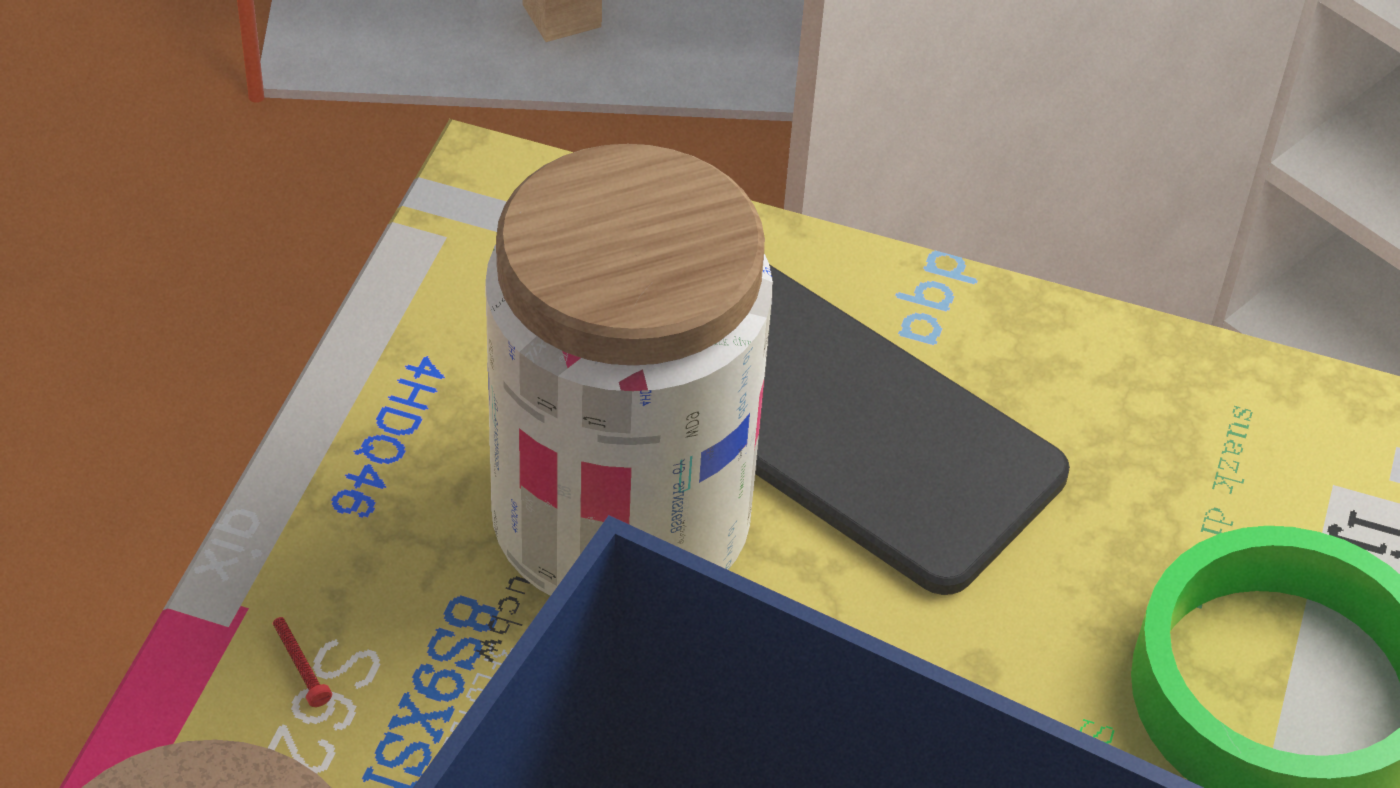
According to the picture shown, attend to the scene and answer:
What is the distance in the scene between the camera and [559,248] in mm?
727

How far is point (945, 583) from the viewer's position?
2.665 ft

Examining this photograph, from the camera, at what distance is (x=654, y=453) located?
2.437 ft

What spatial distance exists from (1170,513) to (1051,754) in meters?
0.210

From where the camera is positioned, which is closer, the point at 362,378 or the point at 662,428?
the point at 662,428

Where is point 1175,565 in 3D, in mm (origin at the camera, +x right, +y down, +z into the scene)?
(145, 52, 799)

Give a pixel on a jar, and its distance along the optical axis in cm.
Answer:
(625, 356), 71.5 cm

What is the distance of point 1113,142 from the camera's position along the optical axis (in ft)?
5.248

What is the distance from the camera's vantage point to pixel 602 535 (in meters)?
0.677

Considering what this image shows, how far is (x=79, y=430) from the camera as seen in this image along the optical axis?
6.537 feet

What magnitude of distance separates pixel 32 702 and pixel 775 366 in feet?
3.638

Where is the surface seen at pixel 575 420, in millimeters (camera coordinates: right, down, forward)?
(-35, 7, 734)

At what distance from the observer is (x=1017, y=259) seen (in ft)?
5.287

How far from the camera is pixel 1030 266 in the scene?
163.0cm

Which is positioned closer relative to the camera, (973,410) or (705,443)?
(705,443)

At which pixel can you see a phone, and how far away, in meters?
(893,446), 0.845 meters

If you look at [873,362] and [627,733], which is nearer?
[627,733]

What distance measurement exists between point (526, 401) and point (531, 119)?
151.3cm

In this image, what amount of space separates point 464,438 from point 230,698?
0.396 ft
